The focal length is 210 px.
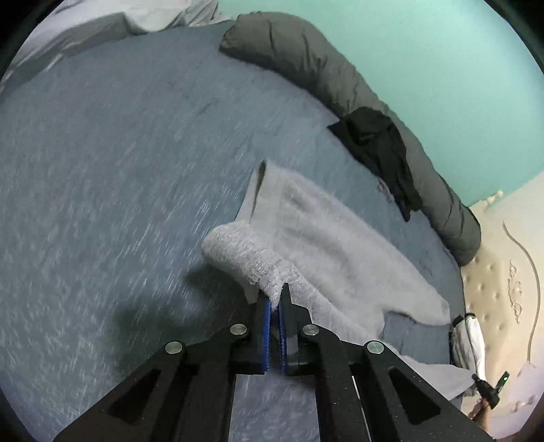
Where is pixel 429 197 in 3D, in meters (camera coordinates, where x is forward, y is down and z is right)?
(0.817, -0.174, 0.772)

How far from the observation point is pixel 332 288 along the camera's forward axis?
30.1 cm

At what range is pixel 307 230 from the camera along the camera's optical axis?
12.55 inches

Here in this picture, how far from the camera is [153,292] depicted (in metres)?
0.187

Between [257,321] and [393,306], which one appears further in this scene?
[393,306]

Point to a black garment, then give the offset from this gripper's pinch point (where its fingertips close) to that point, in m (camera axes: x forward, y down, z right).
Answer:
(381,143), offset (0.492, -0.348, 0.382)

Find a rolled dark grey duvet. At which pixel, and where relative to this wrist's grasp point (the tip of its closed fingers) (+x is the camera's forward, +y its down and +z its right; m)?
[323, 65], offset (0.401, -0.601, 0.173)

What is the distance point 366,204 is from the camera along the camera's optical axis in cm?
53.0

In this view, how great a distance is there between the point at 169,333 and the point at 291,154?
39.2cm

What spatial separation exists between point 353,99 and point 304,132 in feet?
1.090

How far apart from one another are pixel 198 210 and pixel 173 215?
3.5 cm

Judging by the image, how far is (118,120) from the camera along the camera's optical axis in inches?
8.73

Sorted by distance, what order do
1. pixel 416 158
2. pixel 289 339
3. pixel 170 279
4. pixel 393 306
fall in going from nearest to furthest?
pixel 289 339, pixel 170 279, pixel 393 306, pixel 416 158

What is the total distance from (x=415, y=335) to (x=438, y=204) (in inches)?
28.61

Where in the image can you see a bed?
(102, 170)

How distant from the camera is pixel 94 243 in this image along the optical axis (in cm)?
16.3

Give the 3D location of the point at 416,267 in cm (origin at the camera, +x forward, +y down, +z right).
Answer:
(61.0, 12.3, 50.7)

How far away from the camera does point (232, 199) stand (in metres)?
0.292

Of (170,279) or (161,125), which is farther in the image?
(161,125)

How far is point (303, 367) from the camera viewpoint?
6.5 centimetres
